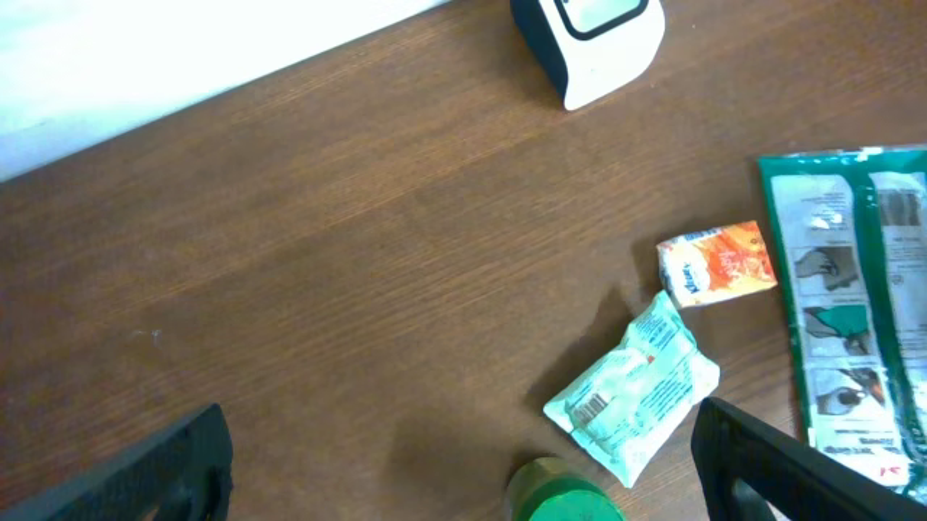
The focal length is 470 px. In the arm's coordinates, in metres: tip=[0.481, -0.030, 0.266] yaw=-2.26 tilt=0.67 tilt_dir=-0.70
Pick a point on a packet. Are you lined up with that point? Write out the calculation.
Packet: at (619, 410)
Where the gripper would land if lowered vertically: (460, 380)
Error right in the picture ≈ 0.115 m
Error up in the picture ≈ -0.020 m
Picture right, in the arm's axes = (cos(yaw), sin(yaw)) = (cos(-2.26), sin(-2.26)) = (-0.636, -0.772)
Picture up, in the arm's axes = (-sin(yaw), cos(yaw)) = (0.772, -0.636)
Move = error right × picture right + error up × picture up = 0.115 × (-0.636, -0.772) + (-0.020) × (0.772, -0.636) = (-0.089, -0.076) m
Target = tip + move = (0.481, -0.030) + (-0.089, -0.076) = (0.392, -0.106) m
Distance to move = √((-0.089)² + (-0.076)²) = 0.117 m
Lined up (within 0.02 m)? 0.117 ≥ 0.02, so no
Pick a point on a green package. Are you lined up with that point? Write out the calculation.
Green package: at (845, 196)
Where the gripper would land if lowered vertically: (460, 380)
Error right in the picture ≈ 0.319 m
Error up in the picture ≈ 0.151 m
Picture right, in the arm's axes = (cos(yaw), sin(yaw)) = (cos(-2.26), sin(-2.26)) = (-0.636, -0.772)
Picture up, in the arm's axes = (-sin(yaw), cos(yaw)) = (0.772, -0.636)
Move = error right × picture right + error up × picture up = 0.319 × (-0.636, -0.772) + 0.151 × (0.772, -0.636) = (-0.086, -0.342) m
Target = tip + move = (0.481, -0.030) + (-0.086, -0.342) = (0.395, -0.372) m
Distance to move = √((-0.086)² + (-0.342)²) = 0.353 m
Lined up (within 0.02 m)? 0.353 ≥ 0.02, so no
